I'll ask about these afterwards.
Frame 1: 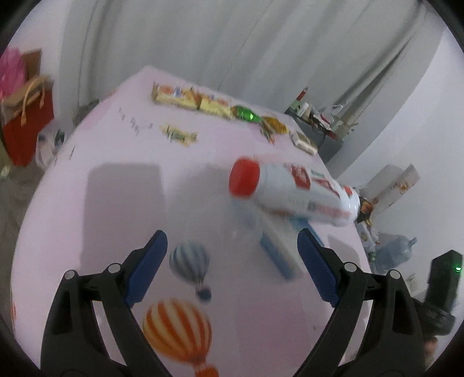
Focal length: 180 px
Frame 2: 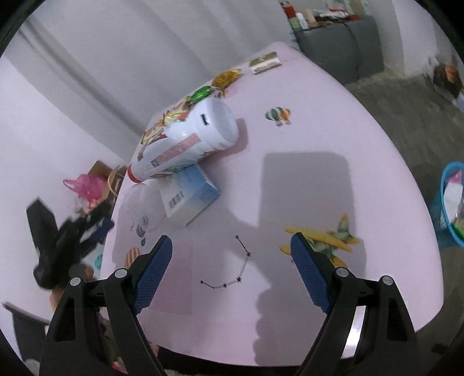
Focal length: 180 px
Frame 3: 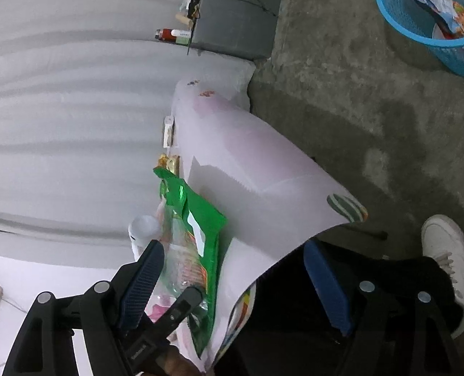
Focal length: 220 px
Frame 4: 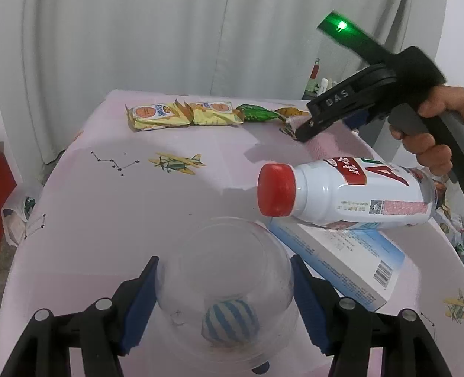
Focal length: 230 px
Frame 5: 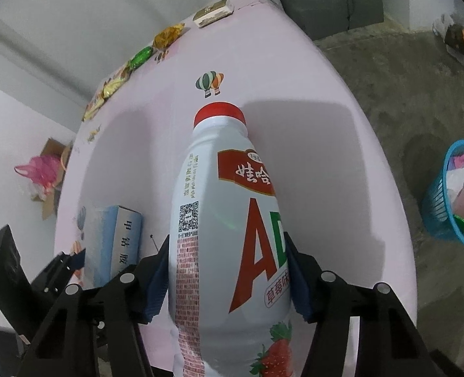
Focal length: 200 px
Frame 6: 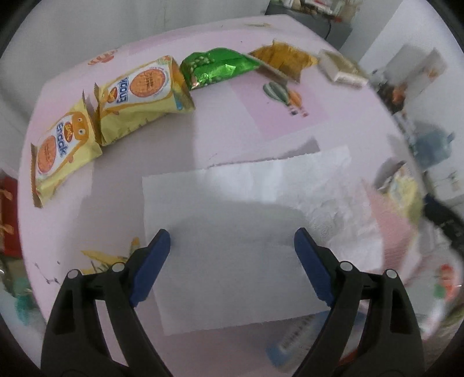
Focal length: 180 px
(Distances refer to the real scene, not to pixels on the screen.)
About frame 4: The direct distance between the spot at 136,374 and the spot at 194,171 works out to 216 millimetres.
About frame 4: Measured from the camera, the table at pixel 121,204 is 204 millimetres away.
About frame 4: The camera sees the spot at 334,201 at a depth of 148 millimetres.
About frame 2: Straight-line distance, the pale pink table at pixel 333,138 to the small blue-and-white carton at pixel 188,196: 186 millimetres.
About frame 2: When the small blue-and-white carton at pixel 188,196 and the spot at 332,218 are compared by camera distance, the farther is the small blue-and-white carton at pixel 188,196.
